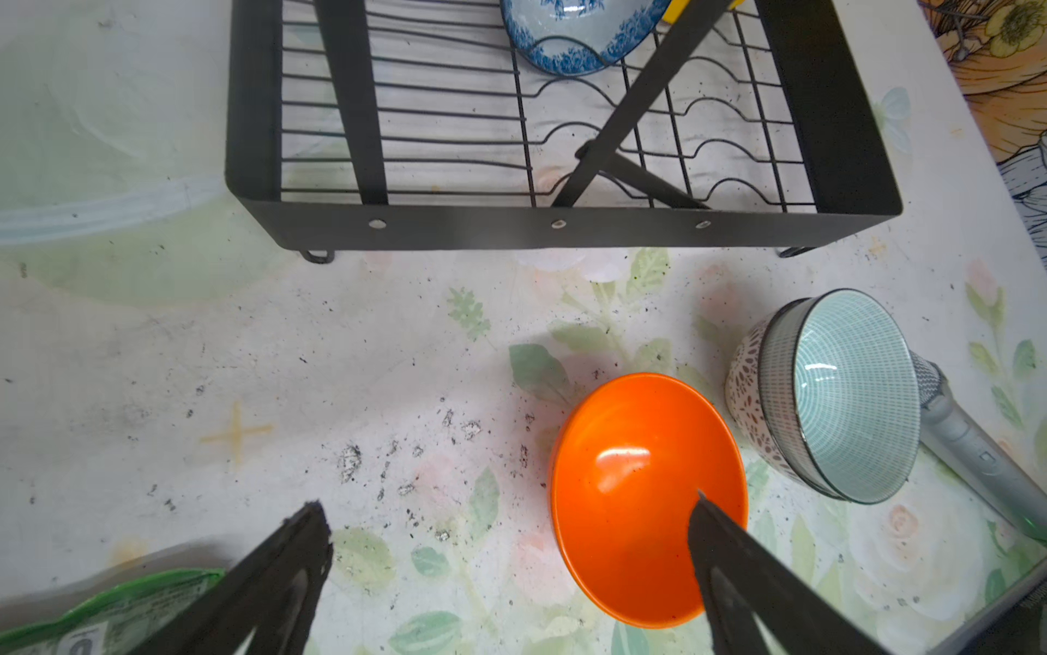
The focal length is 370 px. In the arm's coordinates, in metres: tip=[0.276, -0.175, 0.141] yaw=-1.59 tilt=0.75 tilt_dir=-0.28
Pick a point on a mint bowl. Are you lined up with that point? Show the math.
Mint bowl: at (849, 391)
Where the gripper would land if it went straight down: (455, 465)
Offset right in the image ≈ 0.263 m
Offset up in the image ≈ 0.039 m
Image right, in the arm's axes = (cos(yaw), sin(yaw)) = (cos(-1.59), sin(-1.59)) = (-0.019, -1.000)
Image up, in the arm's axes = (-sin(yaw), cos(yaw)) = (1.000, -0.019)
Move = offset right × image right + offset up × image up = 0.263 × (-0.019, -1.000) + 0.039 × (1.000, -0.019) = (0.034, -0.264) m
New position = tip + move = (0.276, -0.175) + (0.034, -0.264) = (0.310, -0.439) m
Length of the move = √(0.034² + (-0.264)²) = 0.266 m
Lined up (within 0.02 m)? 0.266 ≥ 0.02, so no
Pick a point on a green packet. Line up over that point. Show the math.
Green packet: at (124, 601)
Where the gripper would land if it went straight down: (455, 465)
Offset right in the image ≈ -0.149 m
Offset up in the image ≈ -0.048 m
Image right, in the arm's axes = (cos(yaw), sin(yaw)) = (cos(-1.59), sin(-1.59)) = (-0.019, -1.000)
Image up, in the arm's axes = (-sin(yaw), cos(yaw)) = (1.000, -0.019)
Move = offset right × image right + offset up × image up = -0.149 × (-0.019, -1.000) + (-0.048) × (1.000, -0.019) = (-0.045, 0.150) m
New position = tip + move = (0.276, -0.175) + (-0.045, 0.150) = (0.231, -0.025) m
Length of the move = √((-0.045)² + 0.150²) = 0.157 m
Lined up to begin with (within 0.02 m)? 0.157 ≥ 0.02, so no
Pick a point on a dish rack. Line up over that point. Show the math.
Dish rack: at (453, 227)
Where the gripper would land if it went straight down: (455, 465)
Offset right in the image ≈ -0.009 m
Offset up in the image ≈ 0.118 m
Image right, in the arm's axes = (cos(yaw), sin(yaw)) = (cos(-1.59), sin(-1.59)) = (-0.019, -1.000)
Image up, in the arm's axes = (-sin(yaw), cos(yaw)) = (1.000, -0.019)
Move = offset right × image right + offset up × image up = -0.009 × (-0.019, -1.000) + 0.118 × (1.000, -0.019) = (0.118, 0.007) m
New position = tip + move = (0.276, -0.175) + (0.118, 0.007) = (0.394, -0.168) m
Length of the move = √(0.118² + 0.007²) = 0.118 m
Lined up to begin with (within 0.02 m)? 0.118 ≥ 0.02, so no
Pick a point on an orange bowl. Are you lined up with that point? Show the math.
Orange bowl: at (633, 481)
Where the gripper would land if it went straight down: (455, 465)
Offset right in the image ≈ 0.107 m
Offset up in the image ≈ -0.011 m
Image right, in the arm's axes = (cos(yaw), sin(yaw)) = (cos(-1.59), sin(-1.59)) = (-0.019, -1.000)
Image up, in the arm's axes = (-sin(yaw), cos(yaw)) = (1.000, -0.019)
Move = offset right × image right + offset up × image up = 0.107 × (-0.019, -1.000) + (-0.011) × (1.000, -0.019) = (-0.013, -0.107) m
New position = tip + move = (0.276, -0.175) + (-0.013, -0.107) = (0.263, -0.282) m
Length of the move = √((-0.013)² + (-0.107)²) = 0.108 m
Lined up (within 0.02 m)? 0.108 ≥ 0.02, so no
